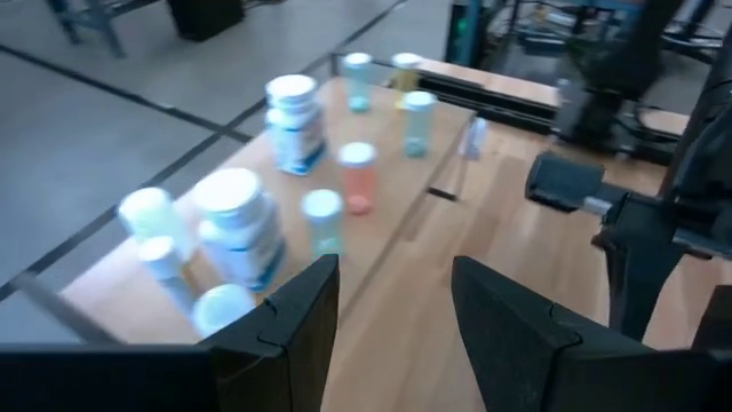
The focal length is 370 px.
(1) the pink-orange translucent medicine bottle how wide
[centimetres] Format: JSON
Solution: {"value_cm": 2.6}
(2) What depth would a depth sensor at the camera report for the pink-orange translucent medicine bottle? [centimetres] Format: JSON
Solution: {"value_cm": 28.8}
